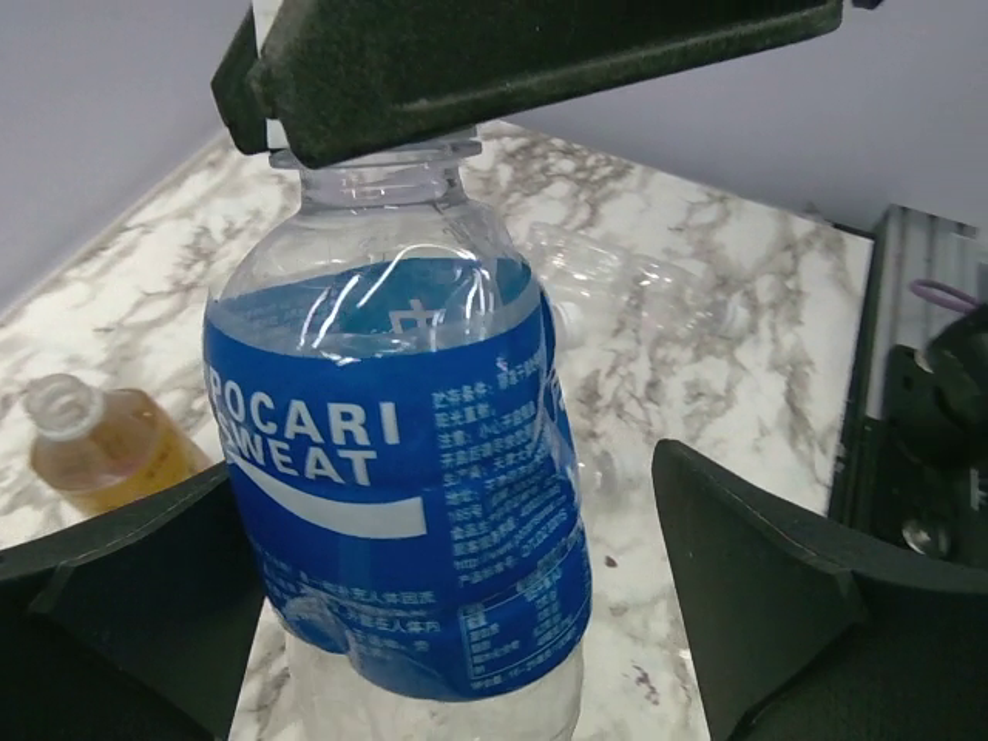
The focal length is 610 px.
Q: If a divider is placed between the blue-labelled bottle at (402, 494) and the amber bottle at (101, 448), on which side of it in the image does the blue-labelled bottle at (402, 494) end up, left or right?
A: Right
Q: Should I tell a person facing the camera to turn to their left from the amber bottle at (101, 448) to find the blue-labelled bottle at (402, 494)?
A: Yes
Q: If the blue-labelled bottle at (402, 494) were picked up and set down right beside the amber bottle at (101, 448), would it have moved mostly toward the camera or away from the camera?
A: Away from the camera
